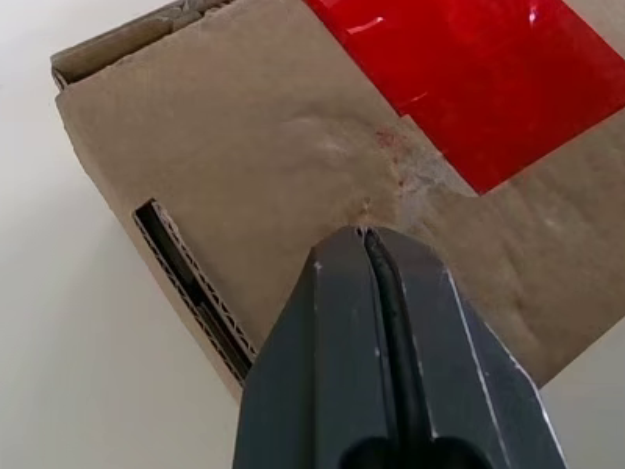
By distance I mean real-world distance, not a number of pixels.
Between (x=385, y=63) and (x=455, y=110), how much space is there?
0.016 meters

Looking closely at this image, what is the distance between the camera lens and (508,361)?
66 mm

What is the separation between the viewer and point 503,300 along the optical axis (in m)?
0.100

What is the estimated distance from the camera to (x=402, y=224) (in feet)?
0.341

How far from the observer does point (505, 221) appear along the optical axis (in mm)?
105

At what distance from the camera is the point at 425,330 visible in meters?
0.067

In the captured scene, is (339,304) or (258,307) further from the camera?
(258,307)

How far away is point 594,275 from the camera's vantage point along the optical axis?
10.2cm

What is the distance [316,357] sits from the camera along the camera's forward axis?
65mm

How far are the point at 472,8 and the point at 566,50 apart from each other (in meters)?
0.020

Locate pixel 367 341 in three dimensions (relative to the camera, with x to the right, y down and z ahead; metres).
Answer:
(0.006, 0.011, 0.066)

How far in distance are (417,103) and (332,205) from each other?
2.6 centimetres

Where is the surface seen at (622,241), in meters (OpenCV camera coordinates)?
(0.053, 0.001, 0.104)

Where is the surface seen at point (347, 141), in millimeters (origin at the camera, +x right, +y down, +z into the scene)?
(6, -17, 109)

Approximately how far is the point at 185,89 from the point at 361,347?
0.215 feet

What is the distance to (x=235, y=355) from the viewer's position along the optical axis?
0.097 meters

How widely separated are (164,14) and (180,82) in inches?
0.65

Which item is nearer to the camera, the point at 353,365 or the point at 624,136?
the point at 353,365

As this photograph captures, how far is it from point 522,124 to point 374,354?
0.066 m

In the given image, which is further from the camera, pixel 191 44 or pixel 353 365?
pixel 191 44

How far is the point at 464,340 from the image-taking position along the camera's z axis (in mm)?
66
